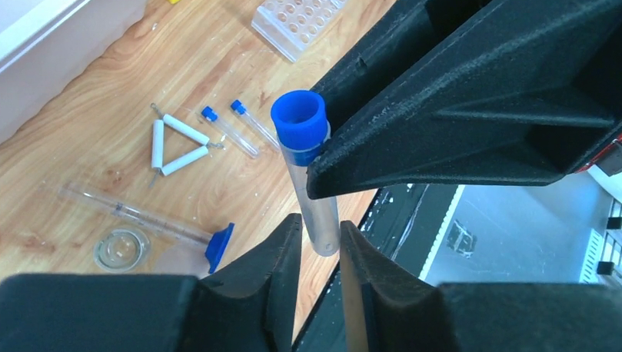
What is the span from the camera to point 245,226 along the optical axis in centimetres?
39.8

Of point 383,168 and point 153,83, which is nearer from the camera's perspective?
point 383,168

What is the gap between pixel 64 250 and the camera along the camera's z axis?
32.7 centimetres

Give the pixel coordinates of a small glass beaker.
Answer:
(121, 249)

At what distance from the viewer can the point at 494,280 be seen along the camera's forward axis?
533mm

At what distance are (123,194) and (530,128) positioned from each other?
37.0cm

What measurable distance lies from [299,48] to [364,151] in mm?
391

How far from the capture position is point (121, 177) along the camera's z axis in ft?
1.168

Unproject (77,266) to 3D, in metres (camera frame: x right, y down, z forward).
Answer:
(-0.230, 0.089, 0.329)

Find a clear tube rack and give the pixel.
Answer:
(300, 21)

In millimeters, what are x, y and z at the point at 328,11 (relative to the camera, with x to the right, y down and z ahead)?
(26, -240, 487)

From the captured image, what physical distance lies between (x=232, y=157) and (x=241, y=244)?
0.105 m

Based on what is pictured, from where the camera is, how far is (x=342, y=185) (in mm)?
85

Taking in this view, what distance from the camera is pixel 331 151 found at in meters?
0.079

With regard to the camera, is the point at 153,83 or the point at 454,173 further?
the point at 153,83

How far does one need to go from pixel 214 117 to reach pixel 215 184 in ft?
0.259

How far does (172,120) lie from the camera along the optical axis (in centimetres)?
37.6

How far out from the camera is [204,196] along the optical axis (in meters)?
0.386

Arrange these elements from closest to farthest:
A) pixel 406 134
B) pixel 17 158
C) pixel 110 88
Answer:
pixel 406 134 → pixel 17 158 → pixel 110 88
